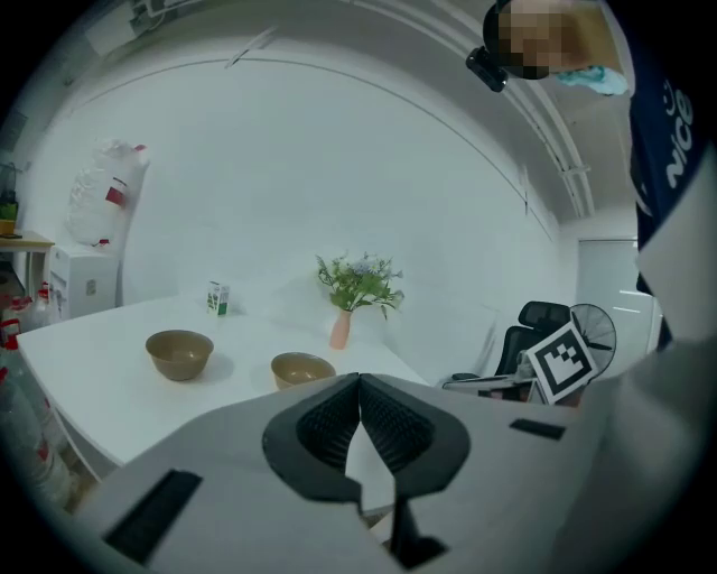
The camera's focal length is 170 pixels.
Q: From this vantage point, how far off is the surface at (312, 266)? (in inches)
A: 25.3 in
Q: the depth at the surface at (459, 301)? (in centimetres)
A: 86.9 cm
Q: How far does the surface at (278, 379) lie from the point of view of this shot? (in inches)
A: 9.2 in
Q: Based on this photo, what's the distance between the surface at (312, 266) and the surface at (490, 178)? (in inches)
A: 54.2 in
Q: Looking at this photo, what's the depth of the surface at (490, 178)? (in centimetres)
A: 91.6 cm
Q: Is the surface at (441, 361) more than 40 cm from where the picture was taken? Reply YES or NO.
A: YES
